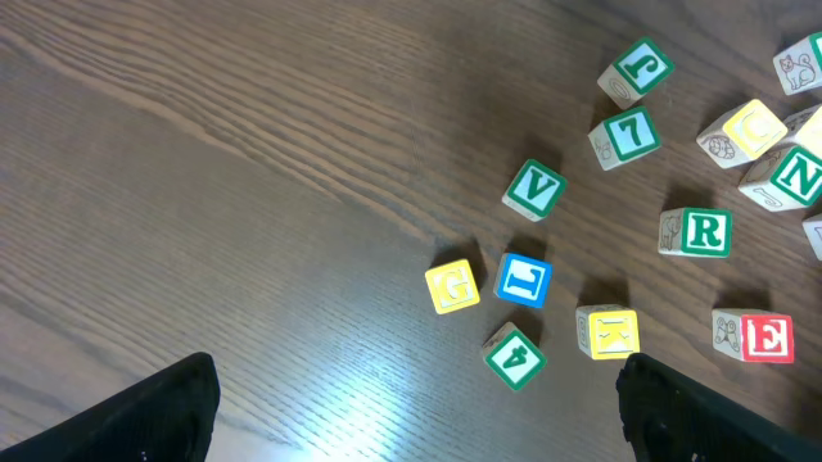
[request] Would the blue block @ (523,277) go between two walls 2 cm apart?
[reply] No
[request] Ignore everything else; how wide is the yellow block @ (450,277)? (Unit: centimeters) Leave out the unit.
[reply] 3
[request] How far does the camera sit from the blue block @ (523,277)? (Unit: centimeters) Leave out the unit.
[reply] 27
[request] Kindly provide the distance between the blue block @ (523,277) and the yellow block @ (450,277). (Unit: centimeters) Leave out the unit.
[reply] 5
